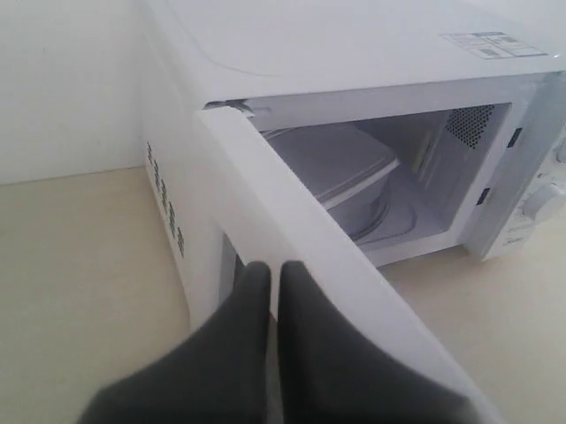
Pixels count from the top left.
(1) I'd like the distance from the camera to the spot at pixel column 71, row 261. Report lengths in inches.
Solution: It's 19.1 in away.
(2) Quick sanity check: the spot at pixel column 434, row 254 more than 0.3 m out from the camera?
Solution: Yes
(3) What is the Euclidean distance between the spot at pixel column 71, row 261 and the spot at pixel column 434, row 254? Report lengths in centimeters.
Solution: It comes to 43.9 cm.
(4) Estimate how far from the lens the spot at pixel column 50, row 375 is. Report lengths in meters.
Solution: Looks like 0.384 m.
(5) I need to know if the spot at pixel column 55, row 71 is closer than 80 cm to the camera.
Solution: Yes
